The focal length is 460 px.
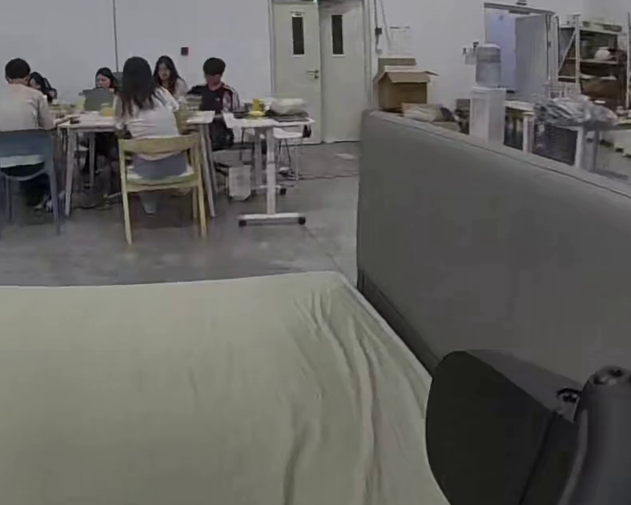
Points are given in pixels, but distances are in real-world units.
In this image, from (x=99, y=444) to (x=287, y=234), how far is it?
8.312 feet

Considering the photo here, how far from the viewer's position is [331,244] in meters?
3.12

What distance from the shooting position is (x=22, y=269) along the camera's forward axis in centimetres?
236.6

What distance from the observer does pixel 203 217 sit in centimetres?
308.8

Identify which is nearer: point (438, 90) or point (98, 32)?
point (98, 32)

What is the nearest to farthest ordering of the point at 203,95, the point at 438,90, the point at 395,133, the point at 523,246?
the point at 523,246 < the point at 395,133 < the point at 203,95 < the point at 438,90

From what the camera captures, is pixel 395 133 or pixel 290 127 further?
pixel 290 127

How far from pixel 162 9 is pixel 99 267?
401.9 cm

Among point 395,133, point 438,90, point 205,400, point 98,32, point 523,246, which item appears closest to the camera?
point 523,246

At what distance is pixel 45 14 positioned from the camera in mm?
4403

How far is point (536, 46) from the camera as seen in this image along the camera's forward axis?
728.2cm

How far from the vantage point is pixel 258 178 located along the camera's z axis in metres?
4.13

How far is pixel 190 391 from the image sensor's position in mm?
948

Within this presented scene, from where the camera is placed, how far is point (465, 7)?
640.6 cm

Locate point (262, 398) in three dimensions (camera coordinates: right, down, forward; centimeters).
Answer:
(-9.7, 31.1, 95.3)

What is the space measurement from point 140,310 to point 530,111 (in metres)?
4.27

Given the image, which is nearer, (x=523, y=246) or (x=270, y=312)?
(x=523, y=246)

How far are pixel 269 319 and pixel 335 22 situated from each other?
18.773 ft

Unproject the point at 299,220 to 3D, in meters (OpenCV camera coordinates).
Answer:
(-0.120, -0.236, 3.422)

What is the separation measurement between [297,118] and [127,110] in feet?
4.00

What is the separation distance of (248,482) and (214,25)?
5.69m

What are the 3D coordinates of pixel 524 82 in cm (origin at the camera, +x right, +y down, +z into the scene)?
(393.0, -272.8, 746.3)

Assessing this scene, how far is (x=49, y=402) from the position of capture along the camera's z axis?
32.59 inches
